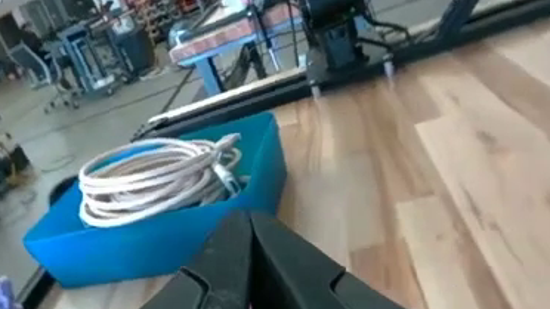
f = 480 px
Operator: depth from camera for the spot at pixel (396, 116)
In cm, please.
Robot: 56.7cm
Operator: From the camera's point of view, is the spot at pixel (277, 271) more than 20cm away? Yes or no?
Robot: no
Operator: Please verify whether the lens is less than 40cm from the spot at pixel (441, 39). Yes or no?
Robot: no
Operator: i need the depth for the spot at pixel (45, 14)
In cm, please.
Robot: 448.0cm
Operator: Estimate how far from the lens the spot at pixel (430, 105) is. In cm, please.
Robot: 55.9cm
